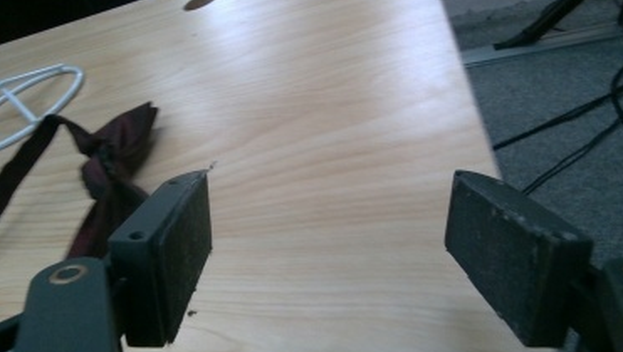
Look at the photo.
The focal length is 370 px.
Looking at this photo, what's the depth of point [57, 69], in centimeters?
Approximately 39.8 cm.
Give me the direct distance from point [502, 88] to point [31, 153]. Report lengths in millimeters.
approx 1222 mm
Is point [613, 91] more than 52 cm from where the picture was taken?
Yes.
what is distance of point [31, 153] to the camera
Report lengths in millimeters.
Point [31, 153] sits about 230 mm away.
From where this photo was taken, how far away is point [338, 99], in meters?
It's roughly 0.221 m from the lens.
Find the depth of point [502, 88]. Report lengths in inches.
Roughly 44.9 in.
